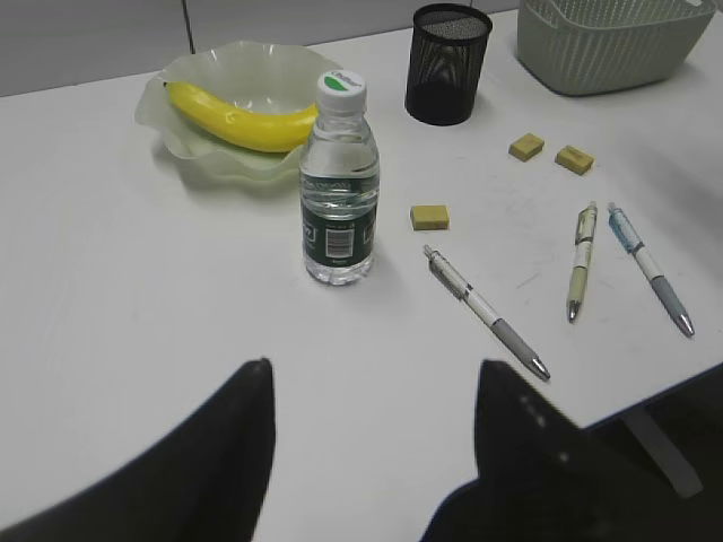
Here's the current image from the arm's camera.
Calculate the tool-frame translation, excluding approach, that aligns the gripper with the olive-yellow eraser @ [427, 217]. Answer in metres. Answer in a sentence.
The gripper should go 0.05 m to the right and 0.08 m down.
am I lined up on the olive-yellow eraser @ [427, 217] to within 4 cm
No
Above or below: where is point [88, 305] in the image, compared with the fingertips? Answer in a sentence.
Point [88, 305] appears above the fingertips in the image.
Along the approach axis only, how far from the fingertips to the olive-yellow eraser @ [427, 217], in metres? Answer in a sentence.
Measured along the approach axis, the fingertips are short of the olive-yellow eraser @ [427, 217] by 0.38 m.
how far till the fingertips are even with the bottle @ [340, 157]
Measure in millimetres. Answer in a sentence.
The gripper's remaining advance to be level with the bottle @ [340, 157] is 264 mm.
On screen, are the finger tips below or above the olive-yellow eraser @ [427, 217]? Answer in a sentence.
The finger tips appear below the olive-yellow eraser @ [427, 217] in the picture.
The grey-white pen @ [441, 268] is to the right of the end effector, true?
Yes
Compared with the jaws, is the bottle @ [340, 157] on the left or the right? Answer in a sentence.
To reach the bottle @ [340, 157], the hand has to go left.
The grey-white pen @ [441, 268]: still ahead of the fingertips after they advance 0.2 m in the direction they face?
Yes
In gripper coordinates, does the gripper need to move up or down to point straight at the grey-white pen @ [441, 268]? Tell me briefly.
The gripper should go down.
